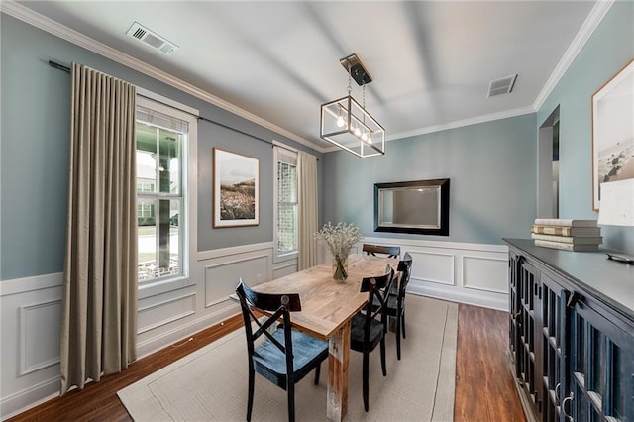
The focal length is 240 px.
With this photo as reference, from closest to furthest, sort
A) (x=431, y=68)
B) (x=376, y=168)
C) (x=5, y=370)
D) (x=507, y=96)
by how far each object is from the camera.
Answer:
(x=5, y=370) < (x=431, y=68) < (x=507, y=96) < (x=376, y=168)

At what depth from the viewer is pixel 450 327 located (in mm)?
2836

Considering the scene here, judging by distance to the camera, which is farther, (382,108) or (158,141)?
(382,108)

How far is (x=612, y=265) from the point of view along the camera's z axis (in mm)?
1071

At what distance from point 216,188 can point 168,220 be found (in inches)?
25.2

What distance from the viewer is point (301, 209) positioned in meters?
4.33

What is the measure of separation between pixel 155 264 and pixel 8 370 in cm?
112

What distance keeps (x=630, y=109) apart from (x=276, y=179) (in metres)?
3.54

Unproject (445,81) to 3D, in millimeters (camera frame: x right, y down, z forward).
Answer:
(1373, -1383, 2537)

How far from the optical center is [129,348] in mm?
2152

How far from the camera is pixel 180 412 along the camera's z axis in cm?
165

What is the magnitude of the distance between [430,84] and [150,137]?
306cm

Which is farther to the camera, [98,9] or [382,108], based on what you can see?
[382,108]

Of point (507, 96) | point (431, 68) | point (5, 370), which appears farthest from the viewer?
point (507, 96)

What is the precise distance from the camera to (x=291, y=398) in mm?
1368

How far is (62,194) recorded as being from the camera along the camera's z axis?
1856mm

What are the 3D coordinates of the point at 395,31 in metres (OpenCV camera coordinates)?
(0.60, -1.38, 1.82)

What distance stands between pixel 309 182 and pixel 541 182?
11.2 feet

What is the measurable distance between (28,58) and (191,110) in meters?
1.19

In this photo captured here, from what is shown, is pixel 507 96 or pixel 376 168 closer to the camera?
pixel 507 96

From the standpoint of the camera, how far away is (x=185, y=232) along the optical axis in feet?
8.90

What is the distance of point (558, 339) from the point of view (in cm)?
111

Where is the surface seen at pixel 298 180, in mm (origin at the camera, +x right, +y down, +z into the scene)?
(-335, -552, 4332)
